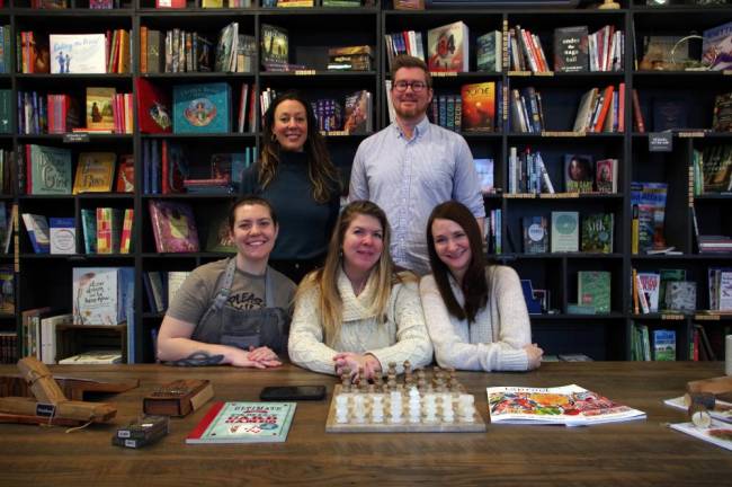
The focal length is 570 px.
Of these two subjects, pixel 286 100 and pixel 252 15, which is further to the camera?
pixel 252 15

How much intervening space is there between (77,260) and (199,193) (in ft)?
3.03

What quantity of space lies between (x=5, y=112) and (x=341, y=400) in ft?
10.2

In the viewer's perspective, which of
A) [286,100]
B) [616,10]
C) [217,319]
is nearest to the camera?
[217,319]

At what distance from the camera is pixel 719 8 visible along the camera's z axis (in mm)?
3143

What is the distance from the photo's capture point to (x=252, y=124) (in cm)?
331

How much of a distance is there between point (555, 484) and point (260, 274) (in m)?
1.29

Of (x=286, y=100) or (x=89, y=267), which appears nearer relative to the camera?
(x=286, y=100)

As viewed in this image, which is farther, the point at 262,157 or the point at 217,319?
the point at 262,157

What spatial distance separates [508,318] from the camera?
1778 millimetres

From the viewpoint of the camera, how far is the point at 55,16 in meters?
3.24

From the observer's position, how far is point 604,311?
3293mm

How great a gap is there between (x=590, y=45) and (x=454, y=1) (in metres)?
0.82

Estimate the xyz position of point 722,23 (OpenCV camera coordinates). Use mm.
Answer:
(2073, -1280, 3309)

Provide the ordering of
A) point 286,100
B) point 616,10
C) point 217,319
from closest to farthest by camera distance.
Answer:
point 217,319, point 286,100, point 616,10

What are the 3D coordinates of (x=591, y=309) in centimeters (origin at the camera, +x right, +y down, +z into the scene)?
(129, 38, 325)

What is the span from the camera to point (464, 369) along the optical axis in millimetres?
1610

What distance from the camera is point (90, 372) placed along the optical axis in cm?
161

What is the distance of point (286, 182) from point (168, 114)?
1409 millimetres

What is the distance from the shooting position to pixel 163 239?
3.30 metres

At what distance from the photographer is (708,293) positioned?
134 inches

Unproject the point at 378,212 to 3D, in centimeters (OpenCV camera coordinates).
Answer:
(4, -10, 188)

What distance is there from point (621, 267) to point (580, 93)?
43.5 inches
